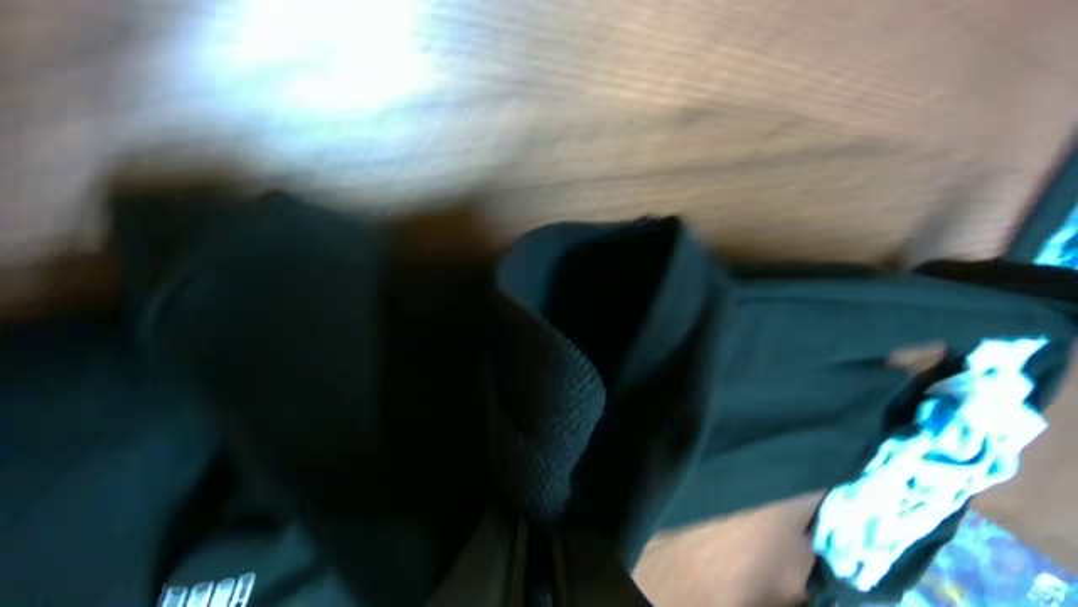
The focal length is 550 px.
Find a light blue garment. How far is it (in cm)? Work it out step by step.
Location: (930, 469)
Endpoints: (826, 557), (1030, 379)
Span in the image = √((1030 − 826)² + (557 − 379)²) = 271 px
Actual span ≈ 30.3 cm
Depth = focal length × actual span / span in the image = 550 × 30.3 / 271 = 61.5 cm
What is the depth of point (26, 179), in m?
0.15
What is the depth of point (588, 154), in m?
0.25
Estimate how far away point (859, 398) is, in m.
0.46
